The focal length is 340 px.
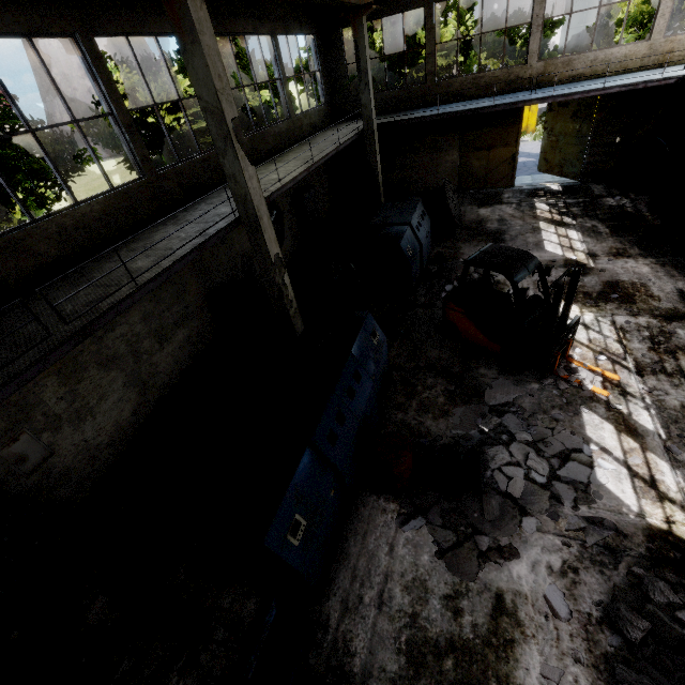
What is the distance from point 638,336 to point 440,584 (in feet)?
24.5

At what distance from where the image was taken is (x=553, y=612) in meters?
4.65

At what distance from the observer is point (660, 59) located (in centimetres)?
1301

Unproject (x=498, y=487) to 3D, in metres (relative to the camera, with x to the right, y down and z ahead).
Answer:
(2.67, 2.48, 5.86)

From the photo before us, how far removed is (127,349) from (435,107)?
53.6 feet

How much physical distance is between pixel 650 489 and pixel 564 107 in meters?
17.8

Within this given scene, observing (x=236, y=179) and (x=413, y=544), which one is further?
(x=236, y=179)

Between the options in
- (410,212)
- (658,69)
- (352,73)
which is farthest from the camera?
(352,73)

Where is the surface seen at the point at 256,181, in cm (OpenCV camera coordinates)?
(-184, -344, 732)

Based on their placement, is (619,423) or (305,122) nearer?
(619,423)

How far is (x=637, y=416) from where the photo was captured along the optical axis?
6.63 m

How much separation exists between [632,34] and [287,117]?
33523 mm

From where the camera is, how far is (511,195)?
16.7 m

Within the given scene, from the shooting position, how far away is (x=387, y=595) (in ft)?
16.8

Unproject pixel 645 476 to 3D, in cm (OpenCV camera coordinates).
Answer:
(511, 226, 577)

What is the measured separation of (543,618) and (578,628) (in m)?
0.41

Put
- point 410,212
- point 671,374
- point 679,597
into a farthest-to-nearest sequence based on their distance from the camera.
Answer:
point 410,212 → point 671,374 → point 679,597

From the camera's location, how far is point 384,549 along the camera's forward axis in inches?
221

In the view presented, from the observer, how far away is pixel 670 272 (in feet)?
32.5

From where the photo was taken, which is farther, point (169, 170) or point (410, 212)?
point (410, 212)

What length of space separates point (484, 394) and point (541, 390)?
1.19 m

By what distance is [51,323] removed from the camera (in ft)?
16.4

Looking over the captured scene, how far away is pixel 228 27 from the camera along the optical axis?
407 inches
